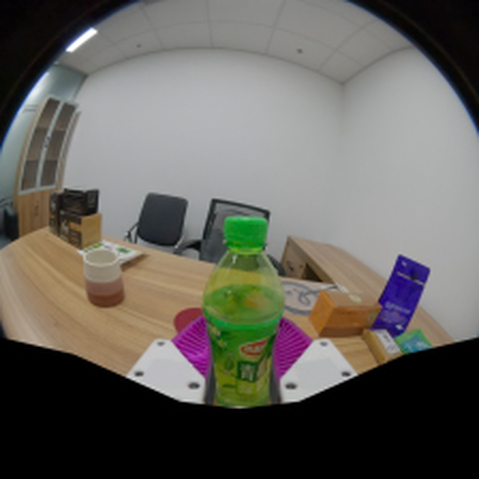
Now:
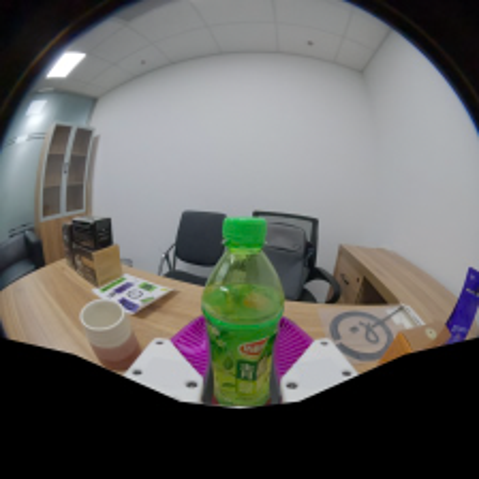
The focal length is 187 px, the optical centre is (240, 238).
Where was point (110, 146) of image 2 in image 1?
[88, 124]
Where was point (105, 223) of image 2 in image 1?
[94, 194]
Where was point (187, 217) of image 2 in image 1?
[150, 199]
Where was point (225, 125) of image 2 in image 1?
[199, 116]
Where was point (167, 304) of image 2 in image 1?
[141, 263]
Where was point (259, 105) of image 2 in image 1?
[234, 103]
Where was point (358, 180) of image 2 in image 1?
[314, 181]
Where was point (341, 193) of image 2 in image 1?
[295, 191]
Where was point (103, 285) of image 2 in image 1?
[86, 247]
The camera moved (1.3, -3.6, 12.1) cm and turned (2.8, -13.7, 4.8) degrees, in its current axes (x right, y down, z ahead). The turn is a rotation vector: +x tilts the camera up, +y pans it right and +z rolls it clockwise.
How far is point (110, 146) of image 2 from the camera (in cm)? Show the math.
In image 1: (88, 124)
Lens distortion: too large to triangulate
Estimated depth: about 159.0 cm
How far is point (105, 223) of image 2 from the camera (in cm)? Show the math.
In image 1: (94, 194)
Lens distortion: too large to triangulate
Estimated depth: about 36.1 cm
